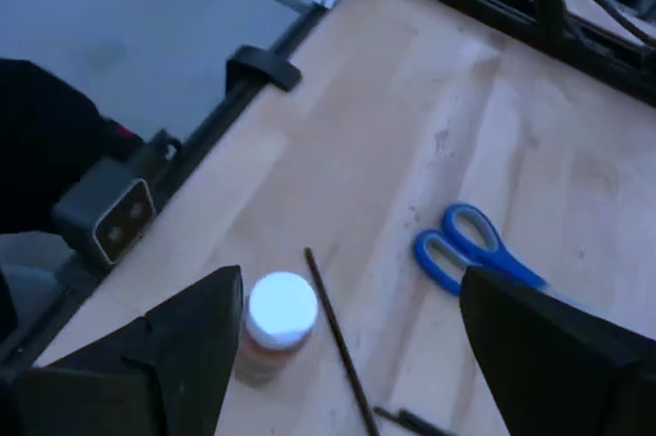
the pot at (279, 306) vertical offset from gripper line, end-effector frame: 0.03 m down
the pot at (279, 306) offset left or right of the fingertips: 0.02 m left
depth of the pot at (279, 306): 0.16 m
